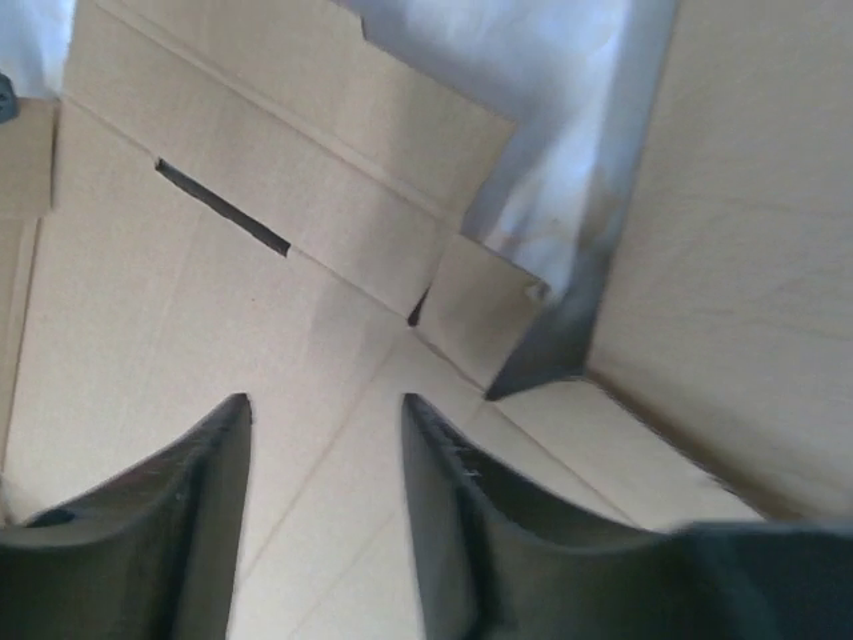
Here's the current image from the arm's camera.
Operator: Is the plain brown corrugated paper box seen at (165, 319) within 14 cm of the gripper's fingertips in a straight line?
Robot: yes
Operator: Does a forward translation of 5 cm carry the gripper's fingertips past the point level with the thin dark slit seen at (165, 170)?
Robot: no
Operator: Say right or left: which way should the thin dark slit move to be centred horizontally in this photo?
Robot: right
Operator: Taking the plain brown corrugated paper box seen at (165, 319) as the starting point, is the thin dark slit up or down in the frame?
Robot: up
